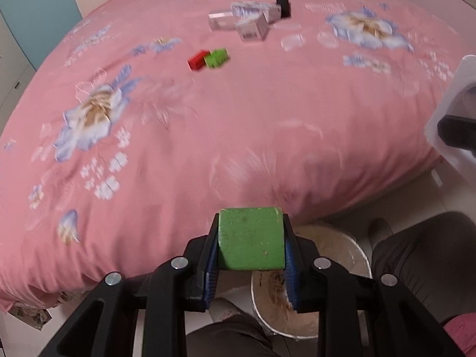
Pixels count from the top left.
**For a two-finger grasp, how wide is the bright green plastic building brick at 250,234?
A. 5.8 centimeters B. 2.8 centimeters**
B

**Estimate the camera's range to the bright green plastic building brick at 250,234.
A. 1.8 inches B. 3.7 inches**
B

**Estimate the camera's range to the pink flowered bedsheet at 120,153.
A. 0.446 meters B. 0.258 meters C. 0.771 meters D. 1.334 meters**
B

